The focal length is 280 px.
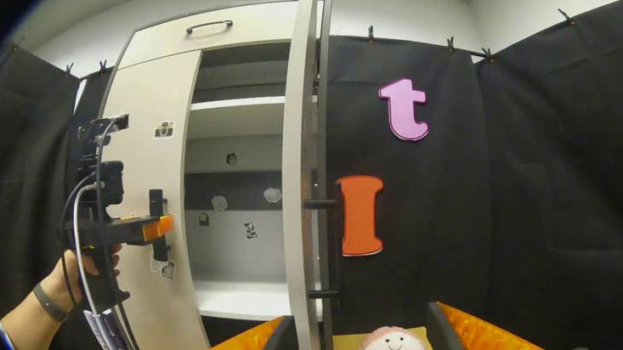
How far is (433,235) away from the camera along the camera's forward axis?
3.044 ft

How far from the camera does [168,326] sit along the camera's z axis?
1.553 feet

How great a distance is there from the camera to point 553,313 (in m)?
0.517

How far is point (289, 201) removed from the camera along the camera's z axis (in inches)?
8.25

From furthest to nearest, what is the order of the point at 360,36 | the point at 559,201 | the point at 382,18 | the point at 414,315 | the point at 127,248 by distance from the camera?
1. the point at 382,18
2. the point at 360,36
3. the point at 414,315
4. the point at 559,201
5. the point at 127,248

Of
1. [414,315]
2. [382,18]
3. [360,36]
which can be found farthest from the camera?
[382,18]

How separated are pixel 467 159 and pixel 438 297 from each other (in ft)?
2.115

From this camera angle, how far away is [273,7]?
1.775 ft

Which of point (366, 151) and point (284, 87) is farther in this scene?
point (366, 151)

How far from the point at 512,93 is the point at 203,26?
3.674ft

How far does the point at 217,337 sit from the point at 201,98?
30.46 inches

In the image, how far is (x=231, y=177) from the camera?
31.44 inches

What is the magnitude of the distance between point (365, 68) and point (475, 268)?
3.409 feet

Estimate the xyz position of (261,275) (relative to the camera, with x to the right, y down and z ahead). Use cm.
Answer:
(-16.0, 33.6, 76.1)

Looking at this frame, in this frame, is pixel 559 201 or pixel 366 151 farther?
pixel 366 151

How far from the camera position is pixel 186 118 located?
0.515 m

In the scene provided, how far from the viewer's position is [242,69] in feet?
2.185

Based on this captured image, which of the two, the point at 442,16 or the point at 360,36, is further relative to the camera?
the point at 442,16

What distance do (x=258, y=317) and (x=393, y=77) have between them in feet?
3.490

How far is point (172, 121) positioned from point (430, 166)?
0.877m

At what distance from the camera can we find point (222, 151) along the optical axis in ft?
2.639

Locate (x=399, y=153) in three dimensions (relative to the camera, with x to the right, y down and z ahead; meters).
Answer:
(0.329, -0.097, 0.988)

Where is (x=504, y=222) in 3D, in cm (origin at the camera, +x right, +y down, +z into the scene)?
(73.3, 19.7, 84.1)
